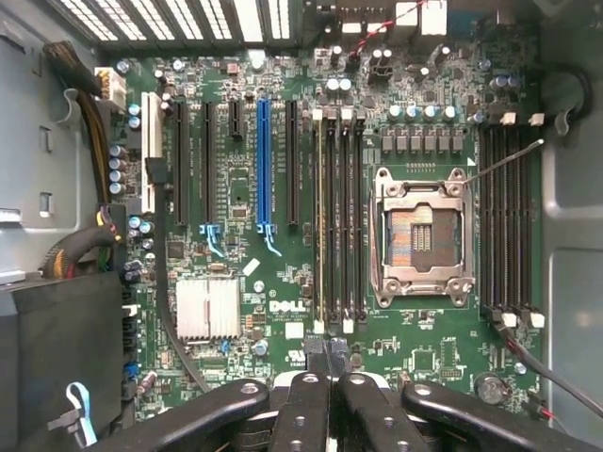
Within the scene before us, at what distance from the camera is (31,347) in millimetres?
166

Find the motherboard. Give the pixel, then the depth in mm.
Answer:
[241,187], 276 mm

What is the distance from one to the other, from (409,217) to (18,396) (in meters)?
0.246

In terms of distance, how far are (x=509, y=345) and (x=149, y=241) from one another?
266 mm

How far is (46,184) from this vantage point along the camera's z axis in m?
0.217

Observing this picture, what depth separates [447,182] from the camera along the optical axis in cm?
27.1

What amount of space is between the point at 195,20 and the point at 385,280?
0.718 feet

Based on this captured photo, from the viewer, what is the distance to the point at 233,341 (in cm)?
27.5

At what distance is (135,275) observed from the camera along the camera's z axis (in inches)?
10.57

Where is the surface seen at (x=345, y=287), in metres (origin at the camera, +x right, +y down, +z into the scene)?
(0.033, 0.042, 0.273)

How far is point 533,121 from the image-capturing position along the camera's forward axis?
0.849 feet

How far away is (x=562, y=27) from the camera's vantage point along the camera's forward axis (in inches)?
9.98

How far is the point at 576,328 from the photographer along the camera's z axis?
24.6 centimetres

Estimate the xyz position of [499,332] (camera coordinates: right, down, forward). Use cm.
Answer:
(13.7, 7.1, 25.4)

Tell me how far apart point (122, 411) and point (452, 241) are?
0.886ft
